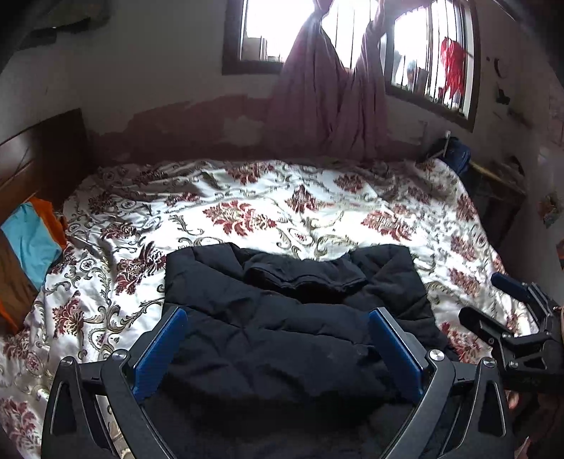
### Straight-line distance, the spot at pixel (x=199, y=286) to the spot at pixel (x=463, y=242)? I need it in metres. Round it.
1.00m

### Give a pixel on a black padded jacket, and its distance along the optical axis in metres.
(x=289, y=319), 0.29m

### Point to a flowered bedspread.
(x=267, y=212)

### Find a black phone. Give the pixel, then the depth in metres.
I can't answer that: there isn't a black phone in the photo.

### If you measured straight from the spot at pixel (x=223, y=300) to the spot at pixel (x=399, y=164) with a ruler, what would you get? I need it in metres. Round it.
1.24m

